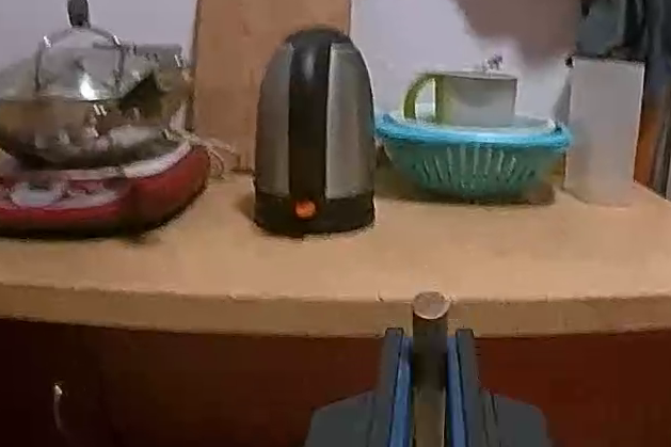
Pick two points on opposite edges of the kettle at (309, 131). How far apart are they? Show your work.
Actual size ≈ 13.6 cm
Edges: (256, 131), (373, 131)
Apparent size = 373 − 256 = 117 px
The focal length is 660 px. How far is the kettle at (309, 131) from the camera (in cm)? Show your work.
Distance = focal length × actual size ÷ apparent size = 660 × 13.6 ÷ 117 = 76.7 cm
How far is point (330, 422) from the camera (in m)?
0.093
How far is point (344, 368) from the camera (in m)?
0.608
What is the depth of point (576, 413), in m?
0.655
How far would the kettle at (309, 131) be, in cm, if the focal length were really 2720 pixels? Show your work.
Distance = focal length × actual size ÷ apparent size = 2720 × 13.6 ÷ 117 = 316.2 cm
